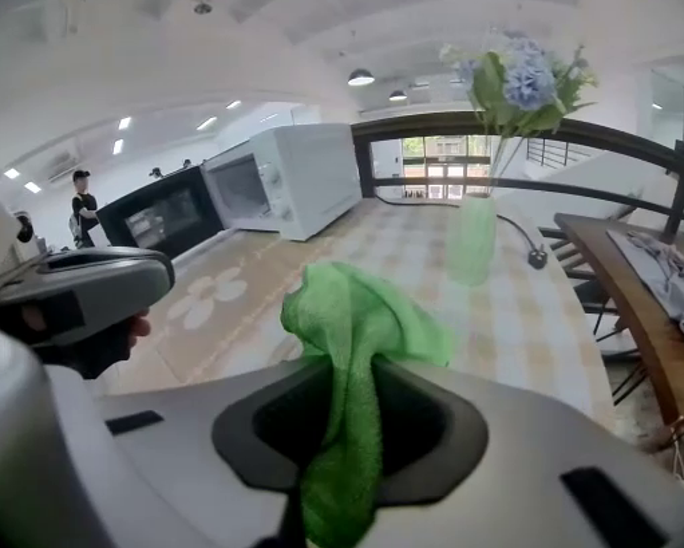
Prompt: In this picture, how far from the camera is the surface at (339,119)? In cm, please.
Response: 427.9 centimeters

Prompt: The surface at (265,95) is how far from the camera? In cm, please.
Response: 258.3 centimeters

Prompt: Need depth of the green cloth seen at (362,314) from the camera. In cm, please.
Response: 11.3 centimeters

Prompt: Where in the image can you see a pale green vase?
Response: (471,239)

